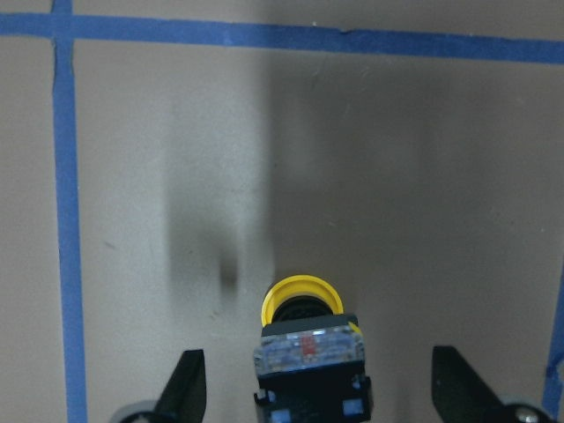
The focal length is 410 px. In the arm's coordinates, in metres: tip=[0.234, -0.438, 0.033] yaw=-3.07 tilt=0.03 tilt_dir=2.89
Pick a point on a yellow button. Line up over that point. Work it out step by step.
Yellow button: pixel (303, 352)
Going straight down, the gripper lands at: (316, 359)
Gap right in the picture: about -0.006 m
Gap up in the picture: about 0.015 m
Picture right, in the arm's axes = (cos(yaw), sin(yaw)) = (cos(-3.07), sin(-3.07)) = (-0.997, -0.072)
Picture up, in the arm's axes = (-sin(yaw), cos(yaw)) = (0.072, -0.997)
Move = gap right * picture right + gap up * picture up = -0.006 * (-0.997, -0.072) + 0.015 * (0.072, -0.997) = (0.007, -0.015) m
Goal = tip + move = (0.234, -0.438) + (0.007, -0.015) = (0.241, -0.453) m
Distance to move = sqrt(0.007^2 + (-0.015)^2) = 0.017 m
Lined up already (within 0.02 m)? 0.017 < 0.02, so yes
